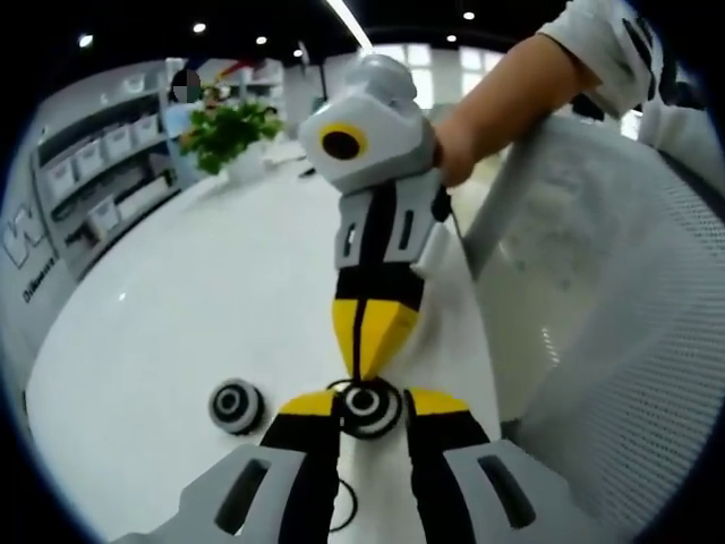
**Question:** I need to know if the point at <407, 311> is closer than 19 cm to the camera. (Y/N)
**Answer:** Y

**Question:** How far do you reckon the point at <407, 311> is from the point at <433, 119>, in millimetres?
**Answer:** The vector from the point at <407, 311> to the point at <433, 119> has a length of 1007 mm.

